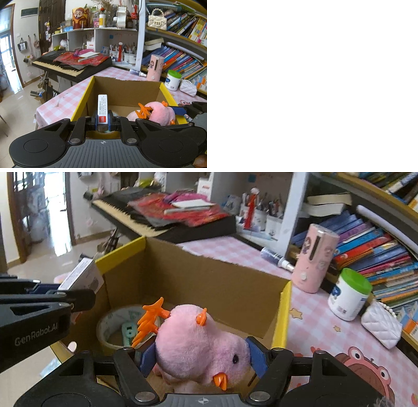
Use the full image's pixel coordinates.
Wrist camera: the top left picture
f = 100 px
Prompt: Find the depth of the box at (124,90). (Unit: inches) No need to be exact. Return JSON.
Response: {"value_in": 13}

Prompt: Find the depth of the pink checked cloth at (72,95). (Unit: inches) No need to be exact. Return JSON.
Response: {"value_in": 16}

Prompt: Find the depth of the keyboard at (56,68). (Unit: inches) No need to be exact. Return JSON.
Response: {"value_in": 27}

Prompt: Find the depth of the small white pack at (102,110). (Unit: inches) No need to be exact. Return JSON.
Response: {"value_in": 5}

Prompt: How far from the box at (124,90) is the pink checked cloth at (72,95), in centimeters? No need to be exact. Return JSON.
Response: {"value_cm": 23}

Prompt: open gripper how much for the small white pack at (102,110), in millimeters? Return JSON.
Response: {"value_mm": 14}

